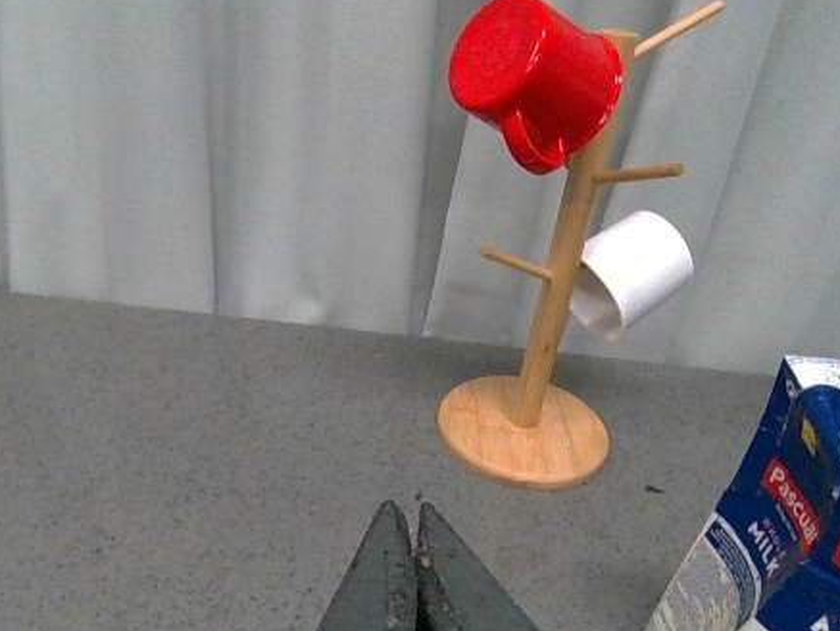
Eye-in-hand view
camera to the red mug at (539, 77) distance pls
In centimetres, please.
39.1 centimetres
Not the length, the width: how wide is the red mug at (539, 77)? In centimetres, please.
9.2 centimetres
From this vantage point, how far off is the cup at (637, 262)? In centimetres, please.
50.7 centimetres
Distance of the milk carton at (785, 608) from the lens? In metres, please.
0.305 metres
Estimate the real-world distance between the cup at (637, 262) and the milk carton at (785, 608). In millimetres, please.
267 millimetres
